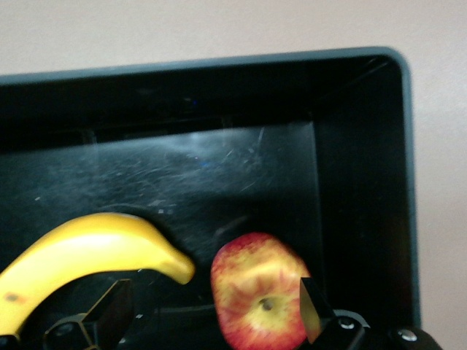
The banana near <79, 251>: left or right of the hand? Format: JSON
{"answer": "left"}

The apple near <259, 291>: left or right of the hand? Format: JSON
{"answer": "right"}

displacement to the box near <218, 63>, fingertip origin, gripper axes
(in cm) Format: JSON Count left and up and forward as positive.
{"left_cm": -0.3, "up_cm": 11.3, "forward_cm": -3.9}

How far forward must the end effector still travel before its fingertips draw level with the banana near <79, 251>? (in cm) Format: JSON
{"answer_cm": 1.7}

